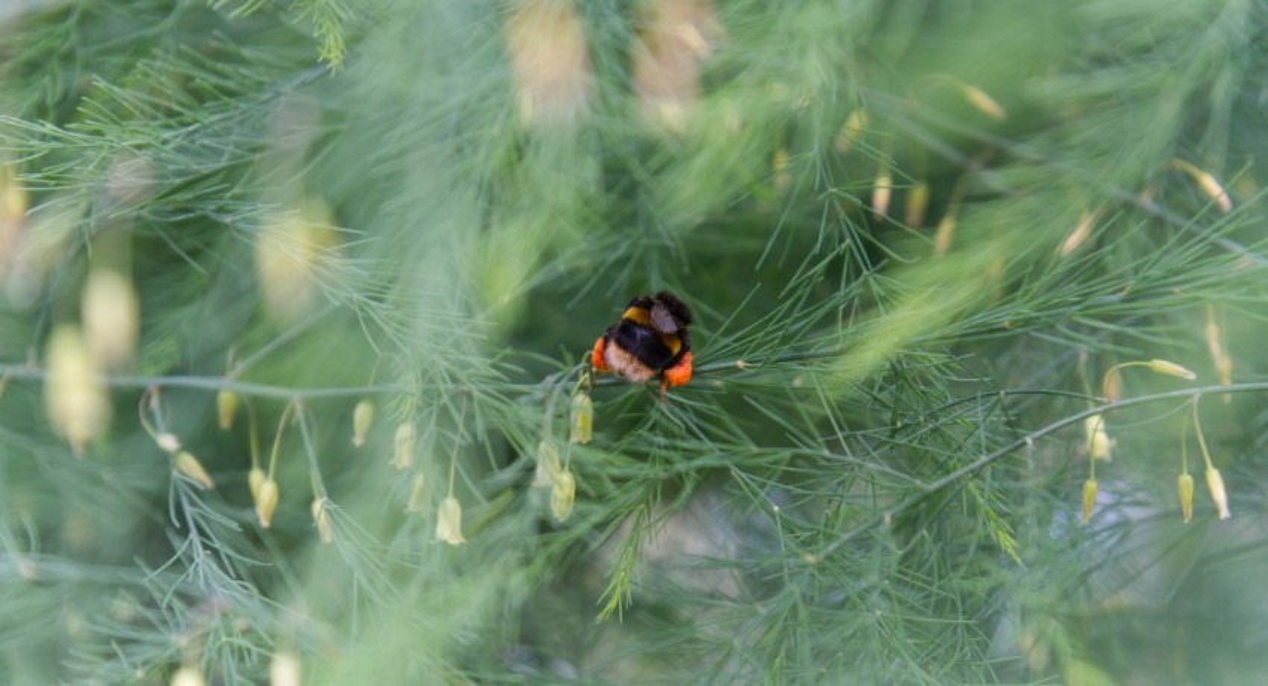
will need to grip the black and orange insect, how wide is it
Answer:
1.2 cm.
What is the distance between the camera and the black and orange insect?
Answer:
22.8 cm.
